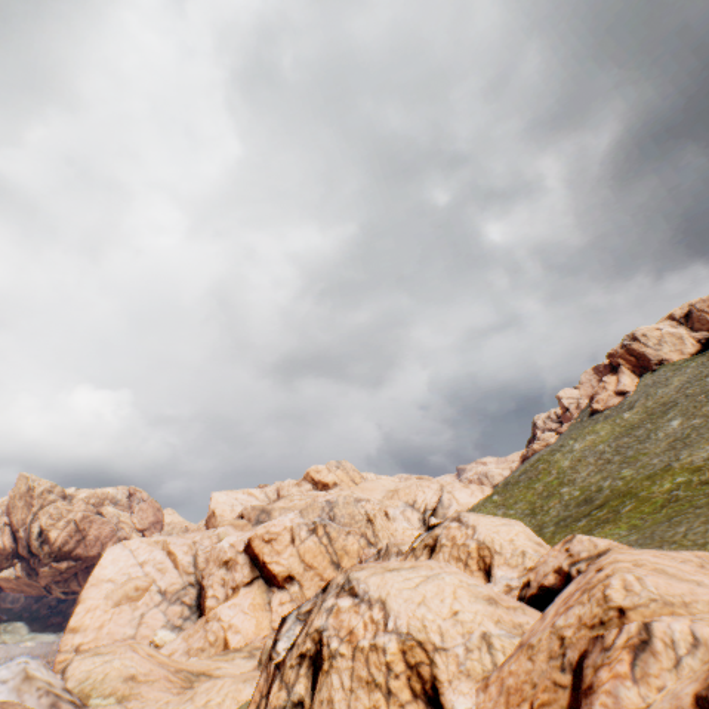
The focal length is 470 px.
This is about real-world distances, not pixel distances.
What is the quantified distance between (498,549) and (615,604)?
18993 mm

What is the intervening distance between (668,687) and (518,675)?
15.7ft

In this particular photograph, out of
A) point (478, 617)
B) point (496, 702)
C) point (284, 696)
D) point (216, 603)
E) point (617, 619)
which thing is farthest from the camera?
point (216, 603)

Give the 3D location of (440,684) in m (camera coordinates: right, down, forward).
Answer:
(2.64, 10.23, 15.34)

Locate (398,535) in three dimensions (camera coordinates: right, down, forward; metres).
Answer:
(6.99, 28.82, 77.64)

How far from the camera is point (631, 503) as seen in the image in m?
44.6

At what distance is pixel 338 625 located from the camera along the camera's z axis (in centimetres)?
1872

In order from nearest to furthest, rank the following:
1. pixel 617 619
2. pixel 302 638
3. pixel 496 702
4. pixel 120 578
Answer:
pixel 617 619 < pixel 496 702 < pixel 302 638 < pixel 120 578

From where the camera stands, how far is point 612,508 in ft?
154

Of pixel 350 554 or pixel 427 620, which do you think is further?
pixel 350 554

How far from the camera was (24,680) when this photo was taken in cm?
1087

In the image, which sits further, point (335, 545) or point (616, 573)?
point (335, 545)

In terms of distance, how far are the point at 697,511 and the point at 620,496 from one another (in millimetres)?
18127

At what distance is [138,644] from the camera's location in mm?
35862

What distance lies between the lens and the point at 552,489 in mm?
72044

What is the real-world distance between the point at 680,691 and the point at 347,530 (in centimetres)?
6613

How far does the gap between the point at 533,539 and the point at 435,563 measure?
1411 centimetres

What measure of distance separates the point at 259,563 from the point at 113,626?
22593mm

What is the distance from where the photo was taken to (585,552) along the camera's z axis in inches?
788

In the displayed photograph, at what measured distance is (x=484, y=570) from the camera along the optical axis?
29657 mm

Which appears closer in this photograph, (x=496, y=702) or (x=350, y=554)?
(x=496, y=702)

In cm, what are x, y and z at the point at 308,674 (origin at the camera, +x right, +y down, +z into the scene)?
(-175, 1199, 1846)

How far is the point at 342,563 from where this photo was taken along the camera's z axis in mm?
68900
